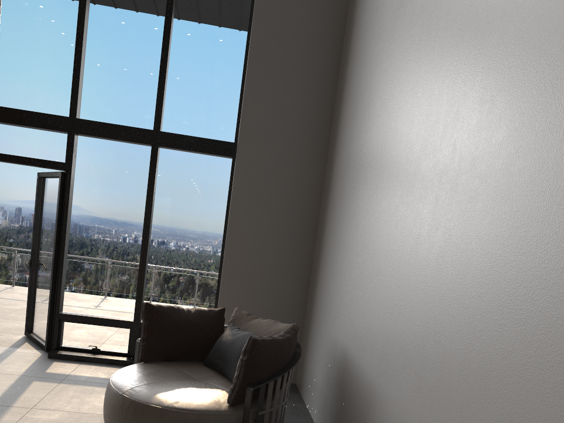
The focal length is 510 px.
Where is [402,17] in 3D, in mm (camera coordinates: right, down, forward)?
(791, -1259, 3646)

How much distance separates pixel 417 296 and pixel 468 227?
540 mm

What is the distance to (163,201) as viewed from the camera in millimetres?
5670

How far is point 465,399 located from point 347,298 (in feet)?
6.59

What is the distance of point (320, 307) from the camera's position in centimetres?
481

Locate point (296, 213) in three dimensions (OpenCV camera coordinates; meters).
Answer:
(0.15, 0.03, 5.56)

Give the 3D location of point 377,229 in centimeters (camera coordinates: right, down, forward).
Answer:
(63, 12, 339)

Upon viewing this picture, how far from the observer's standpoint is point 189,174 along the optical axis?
225 inches

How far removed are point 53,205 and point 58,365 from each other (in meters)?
1.81

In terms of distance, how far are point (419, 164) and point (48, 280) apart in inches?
179

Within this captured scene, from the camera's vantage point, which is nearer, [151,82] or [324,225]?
[324,225]

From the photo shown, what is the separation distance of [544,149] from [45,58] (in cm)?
527

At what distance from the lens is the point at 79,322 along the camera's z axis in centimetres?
544

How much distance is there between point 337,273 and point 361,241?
65 centimetres

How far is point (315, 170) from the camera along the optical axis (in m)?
5.60

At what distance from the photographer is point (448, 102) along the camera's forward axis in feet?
8.48

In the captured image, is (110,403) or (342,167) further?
(342,167)

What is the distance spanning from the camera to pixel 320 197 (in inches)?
220

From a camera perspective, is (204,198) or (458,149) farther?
(204,198)

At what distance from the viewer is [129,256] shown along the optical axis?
5.60 meters

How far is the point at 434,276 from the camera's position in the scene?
7.77 feet

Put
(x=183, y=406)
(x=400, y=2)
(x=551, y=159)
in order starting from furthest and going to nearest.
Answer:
(x=400, y=2) > (x=183, y=406) > (x=551, y=159)

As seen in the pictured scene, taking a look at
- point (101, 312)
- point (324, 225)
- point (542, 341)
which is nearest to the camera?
point (542, 341)
